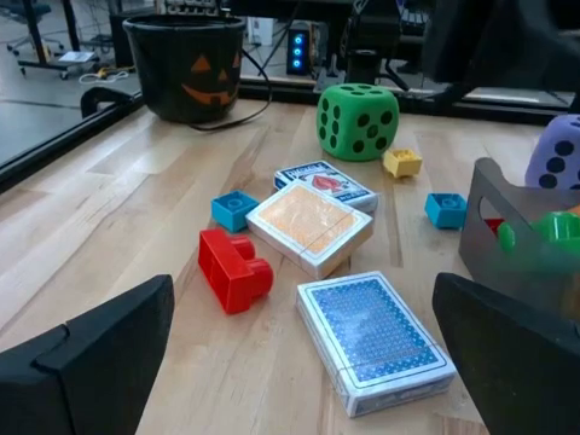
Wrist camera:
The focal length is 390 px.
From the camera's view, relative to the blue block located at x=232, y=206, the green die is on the right.
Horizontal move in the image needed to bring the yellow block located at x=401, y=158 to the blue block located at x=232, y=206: left.
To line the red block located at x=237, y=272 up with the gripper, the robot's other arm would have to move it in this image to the right.
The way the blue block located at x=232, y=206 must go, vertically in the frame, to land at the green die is up.
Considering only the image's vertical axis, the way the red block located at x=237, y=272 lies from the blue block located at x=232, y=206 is down.
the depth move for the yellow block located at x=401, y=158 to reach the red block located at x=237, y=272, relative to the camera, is closer
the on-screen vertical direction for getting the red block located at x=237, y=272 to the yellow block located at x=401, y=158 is up
